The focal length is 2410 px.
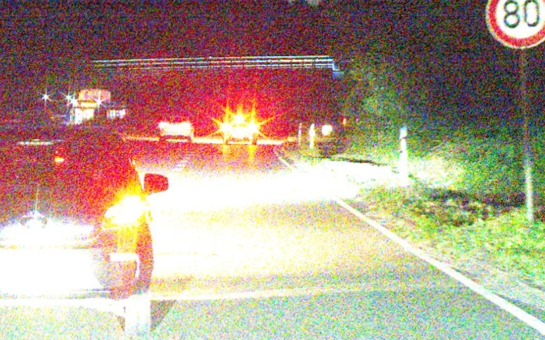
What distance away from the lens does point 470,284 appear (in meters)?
22.9

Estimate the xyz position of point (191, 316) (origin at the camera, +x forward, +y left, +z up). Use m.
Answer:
(18.84, 0.63, -1.14)

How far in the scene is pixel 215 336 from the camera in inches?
674

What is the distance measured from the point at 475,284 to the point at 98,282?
313 inches

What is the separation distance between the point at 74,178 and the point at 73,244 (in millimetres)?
478

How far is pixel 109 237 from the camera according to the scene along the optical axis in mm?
15400

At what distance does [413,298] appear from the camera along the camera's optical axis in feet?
68.1

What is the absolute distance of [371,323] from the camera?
59.8ft

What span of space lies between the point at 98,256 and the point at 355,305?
16.6 ft

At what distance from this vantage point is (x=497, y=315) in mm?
19044

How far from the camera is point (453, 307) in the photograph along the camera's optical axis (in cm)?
1994

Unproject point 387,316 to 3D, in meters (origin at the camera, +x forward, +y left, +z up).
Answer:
(18.99, -0.90, -1.14)

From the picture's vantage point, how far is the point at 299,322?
18.4 m

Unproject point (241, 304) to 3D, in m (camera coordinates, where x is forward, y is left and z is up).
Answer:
(20.08, 0.26, -1.11)

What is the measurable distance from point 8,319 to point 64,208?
2.79ft

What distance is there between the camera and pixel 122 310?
15.4 metres
